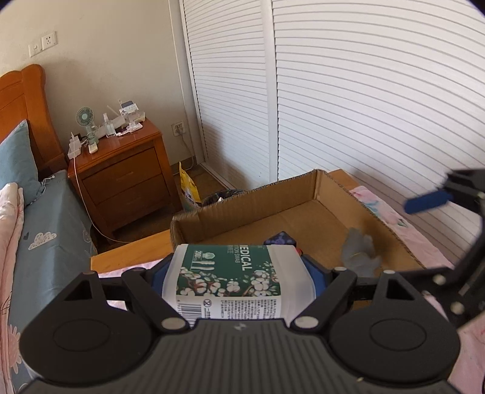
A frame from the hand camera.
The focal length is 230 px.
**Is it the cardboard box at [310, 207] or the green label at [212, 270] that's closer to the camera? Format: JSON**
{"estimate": "green label"}

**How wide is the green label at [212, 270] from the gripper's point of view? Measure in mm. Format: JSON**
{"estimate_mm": 50}

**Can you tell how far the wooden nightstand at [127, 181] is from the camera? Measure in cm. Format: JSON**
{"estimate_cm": 94.8}

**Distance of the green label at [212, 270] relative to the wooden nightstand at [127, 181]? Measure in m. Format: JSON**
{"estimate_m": 0.983}

